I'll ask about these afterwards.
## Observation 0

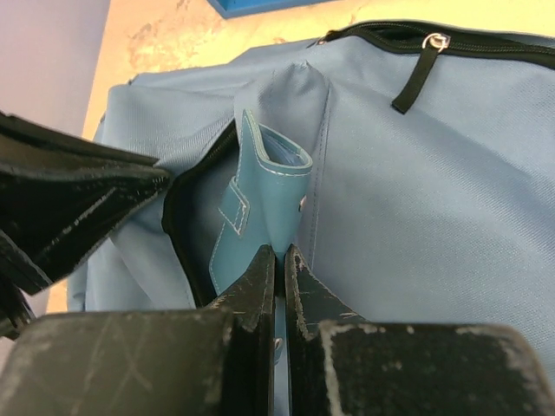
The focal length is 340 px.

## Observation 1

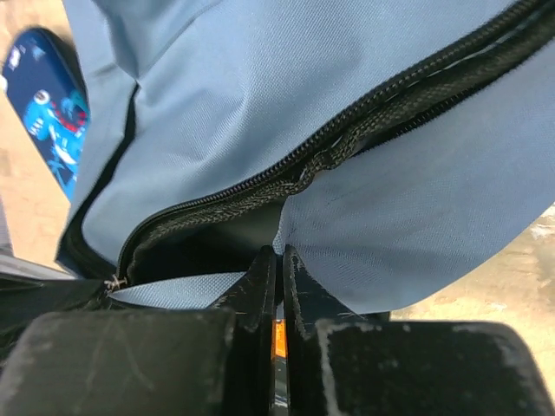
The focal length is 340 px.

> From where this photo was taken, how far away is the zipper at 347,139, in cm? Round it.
16 cm.
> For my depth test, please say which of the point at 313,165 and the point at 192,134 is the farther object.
The point at 192,134.
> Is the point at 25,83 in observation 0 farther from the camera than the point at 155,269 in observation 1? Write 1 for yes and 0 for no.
1
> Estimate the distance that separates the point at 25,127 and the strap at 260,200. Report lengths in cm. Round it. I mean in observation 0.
10 cm.
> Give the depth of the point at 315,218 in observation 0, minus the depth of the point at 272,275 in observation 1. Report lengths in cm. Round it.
11 cm.
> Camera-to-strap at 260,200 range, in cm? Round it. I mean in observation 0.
13 cm.
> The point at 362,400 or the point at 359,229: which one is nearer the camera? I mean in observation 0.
The point at 362,400.
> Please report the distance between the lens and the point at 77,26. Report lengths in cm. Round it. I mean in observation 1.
24 cm.
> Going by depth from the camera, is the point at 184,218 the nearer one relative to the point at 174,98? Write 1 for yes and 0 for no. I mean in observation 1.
1
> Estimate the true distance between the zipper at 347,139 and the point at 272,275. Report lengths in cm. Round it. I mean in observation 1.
8 cm.
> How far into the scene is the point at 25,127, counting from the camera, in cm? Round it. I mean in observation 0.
13 cm.
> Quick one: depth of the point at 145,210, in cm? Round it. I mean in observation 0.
20 cm.
